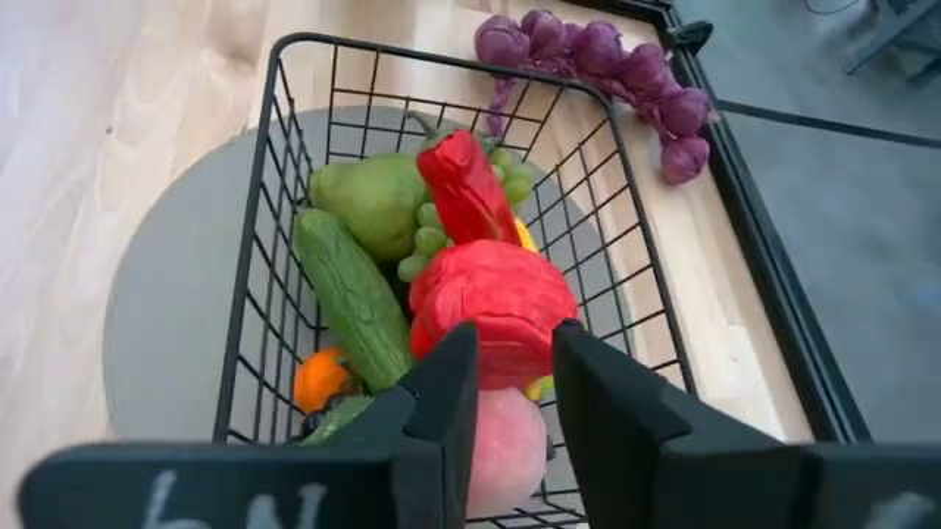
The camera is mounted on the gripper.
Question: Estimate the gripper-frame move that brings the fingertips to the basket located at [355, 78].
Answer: 11.9 centimetres left, then 6.4 centimetres up, then 37.1 centimetres forward

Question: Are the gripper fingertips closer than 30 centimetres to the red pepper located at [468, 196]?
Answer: yes

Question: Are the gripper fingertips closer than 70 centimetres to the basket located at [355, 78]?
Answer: yes

